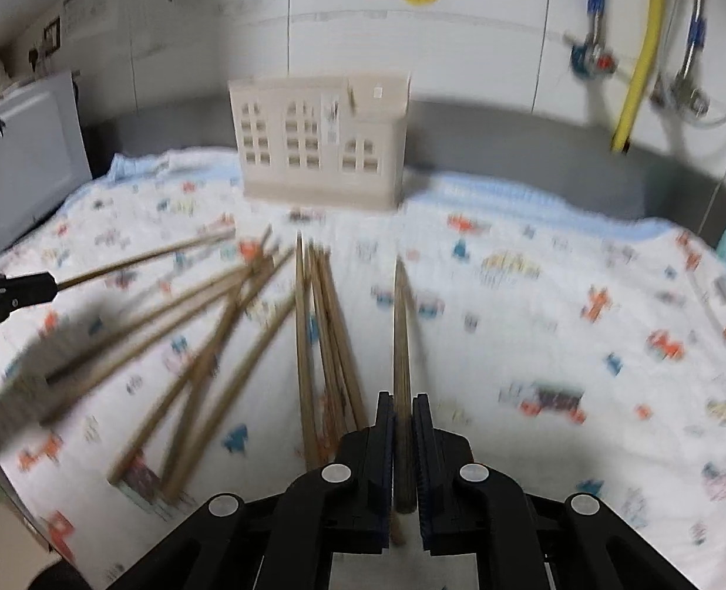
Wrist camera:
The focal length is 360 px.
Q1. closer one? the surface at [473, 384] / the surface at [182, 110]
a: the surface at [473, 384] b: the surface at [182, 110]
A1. a

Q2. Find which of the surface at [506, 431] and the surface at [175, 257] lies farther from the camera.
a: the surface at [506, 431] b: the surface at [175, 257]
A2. b

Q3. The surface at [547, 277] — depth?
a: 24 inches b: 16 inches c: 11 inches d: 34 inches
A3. c

